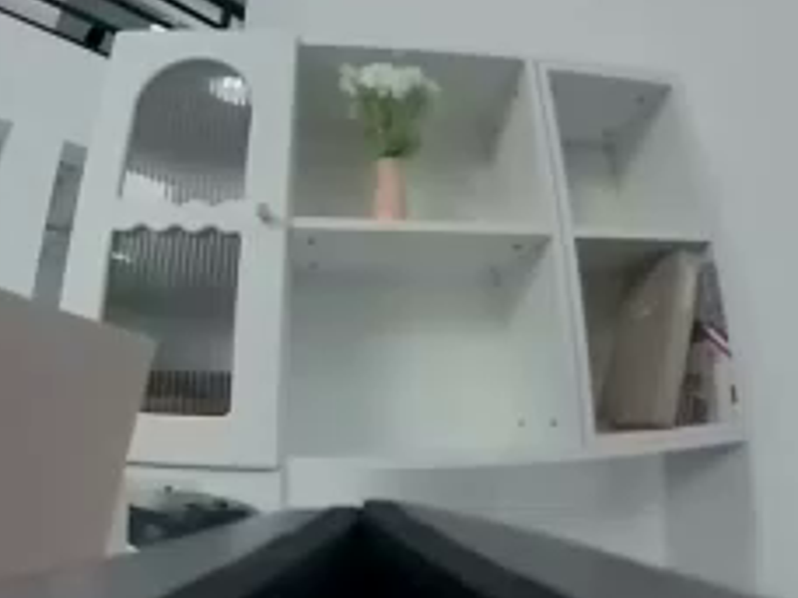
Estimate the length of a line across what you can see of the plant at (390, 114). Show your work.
True span ≈ 14.2 cm
Edge pixels: (390, 64), (390, 155)
Span in pixels = 155 - 64 = 91 px
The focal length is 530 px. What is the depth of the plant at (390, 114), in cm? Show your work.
Distance = focal length * true span / span in pixels = 530 * 14.2 / 91 = 82.7 cm
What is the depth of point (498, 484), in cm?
107.9
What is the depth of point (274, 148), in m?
0.744
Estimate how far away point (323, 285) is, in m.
0.942
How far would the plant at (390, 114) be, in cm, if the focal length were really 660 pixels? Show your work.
Distance = focal length * true span / span in pixels = 660 * 14.2 / 91 = 103.0 cm
